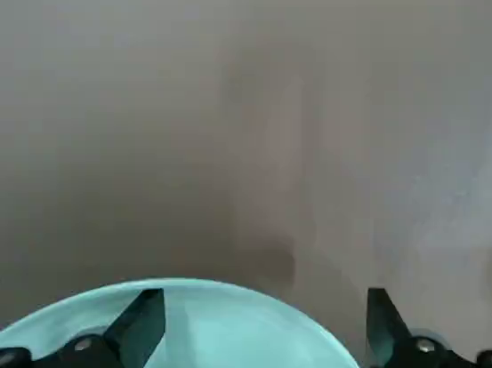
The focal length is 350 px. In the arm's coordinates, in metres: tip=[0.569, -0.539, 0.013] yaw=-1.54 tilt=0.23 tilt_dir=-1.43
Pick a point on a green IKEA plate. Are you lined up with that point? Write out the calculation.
Green IKEA plate: at (223, 345)
Going straight down, the gripper lands at: (268, 292)
Error right in the picture ≈ -0.021 m
Error up in the picture ≈ -0.021 m
Picture right, in the arm's axes = (cos(yaw), sin(yaw)) = (cos(-1.54), sin(-1.54)) = (0.031, -1.000)
Picture up, in the arm's axes = (-sin(yaw), cos(yaw)) = (1.000, 0.031)
Move = error right × picture right + error up × picture up = -0.021 × (0.031, -1.000) + (-0.021) × (1.000, 0.031) = (-0.022, 0.020) m
Goal = tip + move = (0.569, -0.539) + (-0.022, 0.020) = (0.547, -0.519) m
Distance to move = √((-0.022)² + 0.020²) = 0.030 m
Lined up (within 0.02 m)? 0.030 ≥ 0.02, so no
